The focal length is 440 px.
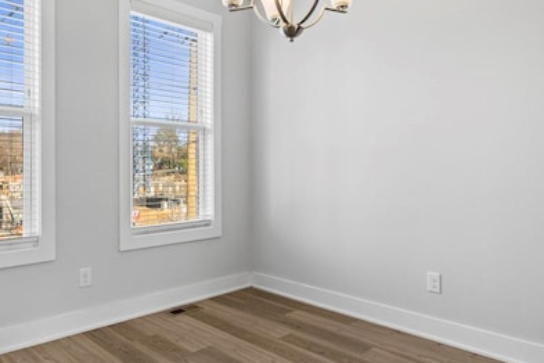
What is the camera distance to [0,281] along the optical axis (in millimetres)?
2680

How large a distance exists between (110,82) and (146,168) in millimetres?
706

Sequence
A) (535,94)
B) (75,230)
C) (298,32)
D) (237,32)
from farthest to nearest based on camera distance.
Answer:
(237,32), (75,230), (535,94), (298,32)

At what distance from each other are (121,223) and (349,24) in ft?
7.51

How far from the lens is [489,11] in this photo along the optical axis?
2.66 meters

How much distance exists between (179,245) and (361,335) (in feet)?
5.30

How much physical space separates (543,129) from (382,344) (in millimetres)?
1603

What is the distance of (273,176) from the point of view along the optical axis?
156 inches

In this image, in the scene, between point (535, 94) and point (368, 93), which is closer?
point (535, 94)

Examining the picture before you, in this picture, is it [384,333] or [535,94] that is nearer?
[535,94]

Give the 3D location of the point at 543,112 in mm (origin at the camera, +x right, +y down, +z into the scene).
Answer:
(1509, -381, 2462)

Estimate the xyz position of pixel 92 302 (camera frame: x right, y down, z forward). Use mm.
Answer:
(-1288, 867, 3098)

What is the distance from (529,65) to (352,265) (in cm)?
178

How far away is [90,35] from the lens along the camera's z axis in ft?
10.0

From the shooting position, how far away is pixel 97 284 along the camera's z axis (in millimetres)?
3128

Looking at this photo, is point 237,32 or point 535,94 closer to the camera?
point 535,94

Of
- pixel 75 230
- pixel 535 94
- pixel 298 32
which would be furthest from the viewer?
pixel 75 230

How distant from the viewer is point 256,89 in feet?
13.4

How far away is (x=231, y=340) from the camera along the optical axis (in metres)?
2.88

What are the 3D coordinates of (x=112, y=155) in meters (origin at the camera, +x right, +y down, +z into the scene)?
(-1.17, -0.19, 3.19)

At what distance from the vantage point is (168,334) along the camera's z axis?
296cm

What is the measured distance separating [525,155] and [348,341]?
5.14ft

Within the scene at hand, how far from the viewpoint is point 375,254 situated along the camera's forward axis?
10.6ft
